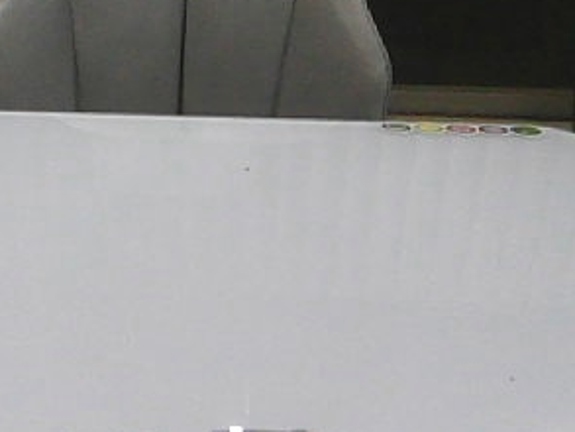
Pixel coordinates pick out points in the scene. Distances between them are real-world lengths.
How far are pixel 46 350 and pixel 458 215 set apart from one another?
1.063ft

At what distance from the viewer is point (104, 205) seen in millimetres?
672

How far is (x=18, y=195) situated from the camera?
2.222 feet

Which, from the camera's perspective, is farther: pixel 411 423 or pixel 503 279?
pixel 503 279

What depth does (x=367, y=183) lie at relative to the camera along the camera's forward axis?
73.8 cm

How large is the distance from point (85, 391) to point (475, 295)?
0.244 metres

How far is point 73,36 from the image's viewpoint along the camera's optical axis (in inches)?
43.87

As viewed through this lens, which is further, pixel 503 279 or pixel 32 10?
pixel 32 10

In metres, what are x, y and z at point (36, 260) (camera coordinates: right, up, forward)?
(-0.155, -0.027, 0.584)

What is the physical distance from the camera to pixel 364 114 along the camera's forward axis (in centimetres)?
103.5

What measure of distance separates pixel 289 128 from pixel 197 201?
0.184 meters

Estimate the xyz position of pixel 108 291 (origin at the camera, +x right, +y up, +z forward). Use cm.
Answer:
(-10.4, -4.4, 55.4)

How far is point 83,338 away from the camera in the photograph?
1.650ft

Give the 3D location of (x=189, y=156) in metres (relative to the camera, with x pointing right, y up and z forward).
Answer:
(-0.079, 0.048, 0.775)

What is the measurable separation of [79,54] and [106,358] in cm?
70.0

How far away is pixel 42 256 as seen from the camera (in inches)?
23.25

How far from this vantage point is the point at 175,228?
0.642 metres

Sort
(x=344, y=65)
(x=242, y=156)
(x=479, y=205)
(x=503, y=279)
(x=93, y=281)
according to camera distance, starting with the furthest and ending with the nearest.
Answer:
(x=344, y=65) → (x=242, y=156) → (x=479, y=205) → (x=503, y=279) → (x=93, y=281)

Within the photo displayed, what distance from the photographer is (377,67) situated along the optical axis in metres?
1.029

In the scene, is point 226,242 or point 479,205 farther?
point 479,205

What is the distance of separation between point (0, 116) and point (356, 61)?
38.7cm

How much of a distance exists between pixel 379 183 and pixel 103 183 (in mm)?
207

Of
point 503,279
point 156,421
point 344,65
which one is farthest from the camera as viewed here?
point 344,65
